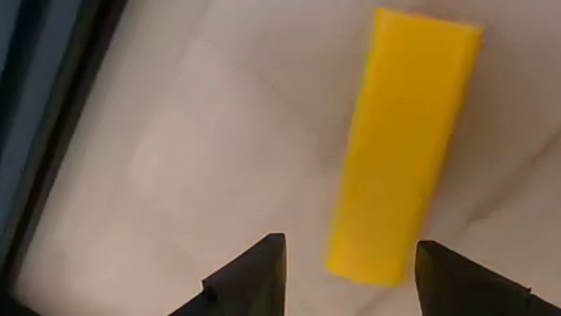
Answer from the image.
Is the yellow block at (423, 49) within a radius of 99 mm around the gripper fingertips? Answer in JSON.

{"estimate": true}

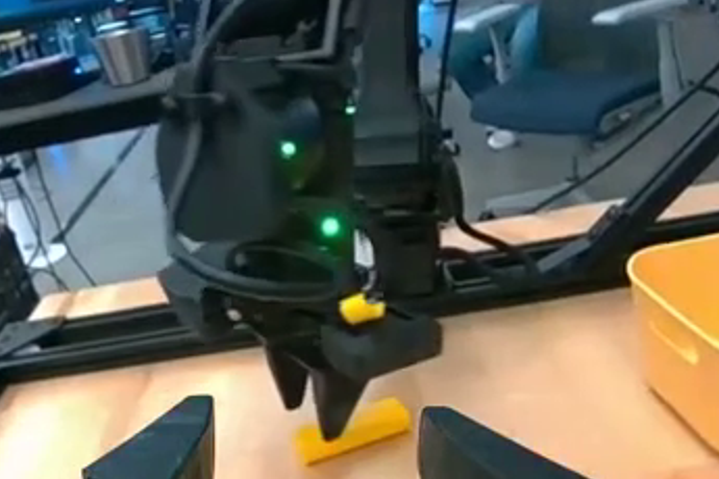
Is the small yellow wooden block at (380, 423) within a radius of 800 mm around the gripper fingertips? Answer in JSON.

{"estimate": true}

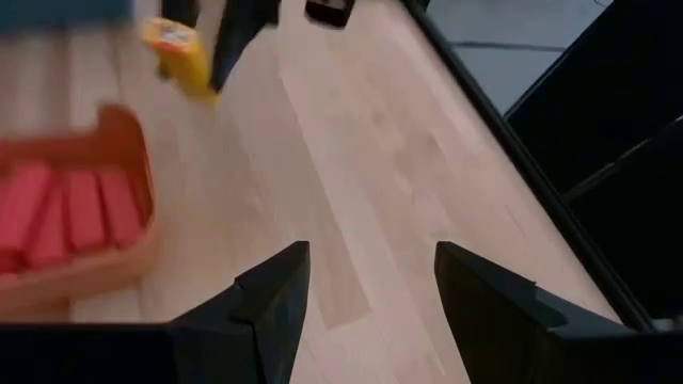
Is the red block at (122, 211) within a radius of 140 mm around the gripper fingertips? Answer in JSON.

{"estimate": false}

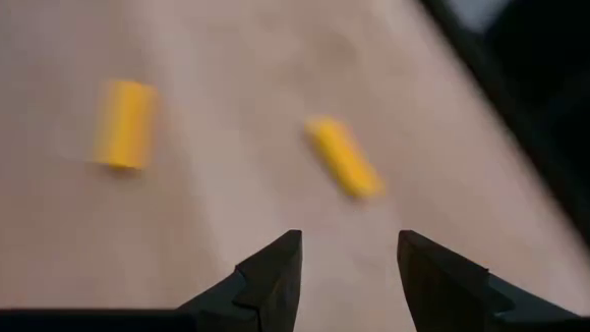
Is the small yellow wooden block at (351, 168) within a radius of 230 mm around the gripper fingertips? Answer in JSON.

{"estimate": true}

